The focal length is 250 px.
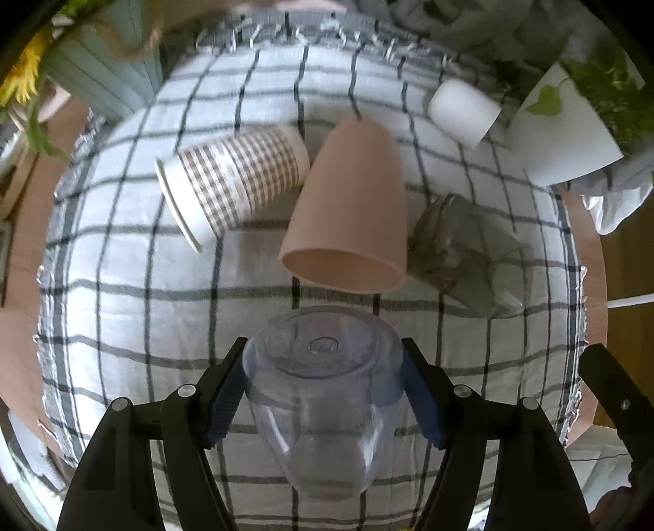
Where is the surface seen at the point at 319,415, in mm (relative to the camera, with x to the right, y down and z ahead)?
(-2, 52, 85)

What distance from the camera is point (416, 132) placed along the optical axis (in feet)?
0.71

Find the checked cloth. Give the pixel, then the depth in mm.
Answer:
[123, 327], 157 mm

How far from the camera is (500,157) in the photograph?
9.16 inches

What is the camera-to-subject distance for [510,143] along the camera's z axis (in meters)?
0.24

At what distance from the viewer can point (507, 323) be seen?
0.647ft

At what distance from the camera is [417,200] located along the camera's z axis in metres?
0.20

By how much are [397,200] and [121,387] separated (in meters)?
0.26

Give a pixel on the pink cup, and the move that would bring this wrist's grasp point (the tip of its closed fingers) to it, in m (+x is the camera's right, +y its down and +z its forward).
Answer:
[348, 204], offset (0.012, -0.072, -0.007)

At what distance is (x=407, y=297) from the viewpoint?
189mm

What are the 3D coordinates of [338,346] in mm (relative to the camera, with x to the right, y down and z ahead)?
(6, 30, 106)

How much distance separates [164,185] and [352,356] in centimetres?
13.1

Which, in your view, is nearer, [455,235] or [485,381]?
[455,235]

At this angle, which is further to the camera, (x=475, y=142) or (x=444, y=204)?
(x=475, y=142)

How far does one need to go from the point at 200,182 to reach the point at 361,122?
11.5 centimetres

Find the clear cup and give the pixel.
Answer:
(323,392)

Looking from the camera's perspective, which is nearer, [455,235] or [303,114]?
[455,235]

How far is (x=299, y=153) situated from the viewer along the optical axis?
149 millimetres

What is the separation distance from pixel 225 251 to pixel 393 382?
0.14m

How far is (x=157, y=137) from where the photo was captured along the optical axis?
0.607ft
